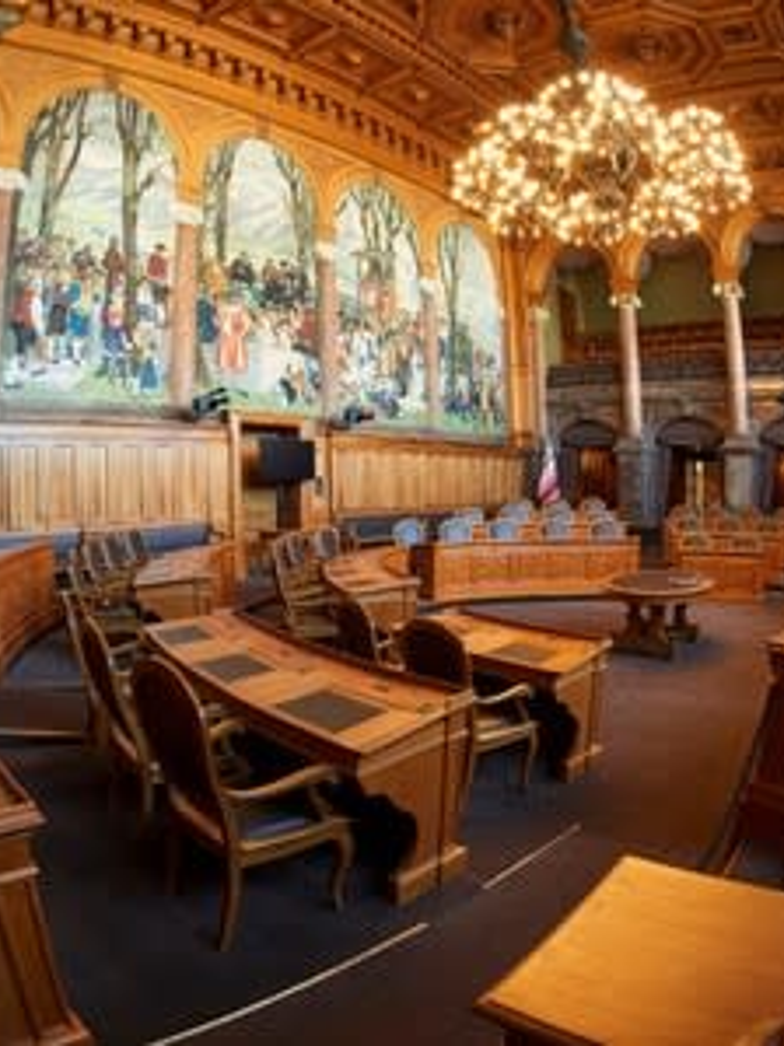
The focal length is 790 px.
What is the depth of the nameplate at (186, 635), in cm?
440.6
